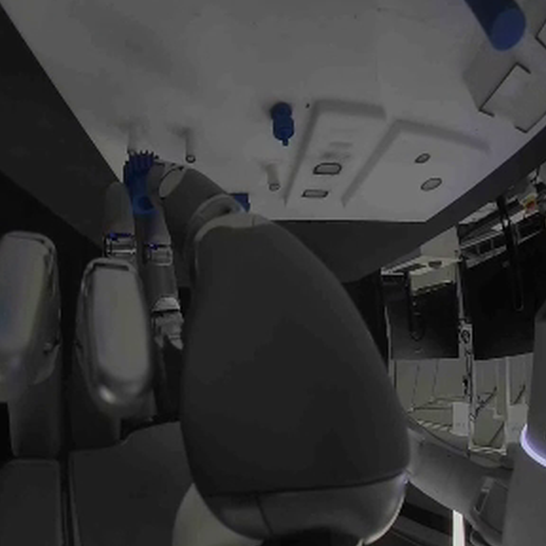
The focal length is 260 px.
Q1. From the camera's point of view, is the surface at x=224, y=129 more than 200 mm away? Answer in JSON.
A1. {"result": false}

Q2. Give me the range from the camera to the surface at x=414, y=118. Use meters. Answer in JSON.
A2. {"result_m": 0.169}

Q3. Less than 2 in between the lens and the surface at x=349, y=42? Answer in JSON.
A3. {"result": false}

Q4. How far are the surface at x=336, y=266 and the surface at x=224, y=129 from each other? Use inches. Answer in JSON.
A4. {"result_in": 16.9}

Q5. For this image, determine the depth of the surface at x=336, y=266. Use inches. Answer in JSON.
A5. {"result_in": 21.8}

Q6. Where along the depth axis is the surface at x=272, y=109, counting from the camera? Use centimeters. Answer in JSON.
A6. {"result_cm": 15.5}

